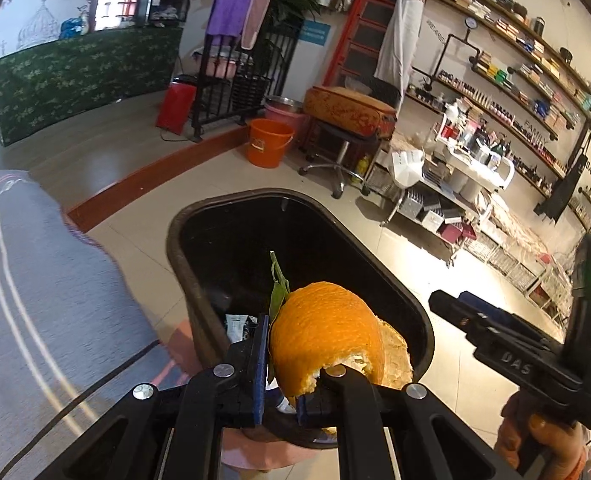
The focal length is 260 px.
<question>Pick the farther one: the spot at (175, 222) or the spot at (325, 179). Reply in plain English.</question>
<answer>The spot at (325, 179) lies farther out.</answer>
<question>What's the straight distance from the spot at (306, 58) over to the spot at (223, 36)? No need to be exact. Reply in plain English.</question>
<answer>1.0 metres or so.</answer>
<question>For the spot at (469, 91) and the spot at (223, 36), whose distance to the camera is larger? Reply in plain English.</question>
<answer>It would be the spot at (469, 91).</answer>
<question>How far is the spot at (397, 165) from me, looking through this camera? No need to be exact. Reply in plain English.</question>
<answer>Around 1.3 metres.</answer>
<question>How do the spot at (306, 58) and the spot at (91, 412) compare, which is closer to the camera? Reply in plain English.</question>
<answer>The spot at (91, 412).</answer>
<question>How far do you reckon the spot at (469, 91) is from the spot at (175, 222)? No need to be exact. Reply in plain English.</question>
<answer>Close to 2.1 metres.</answer>
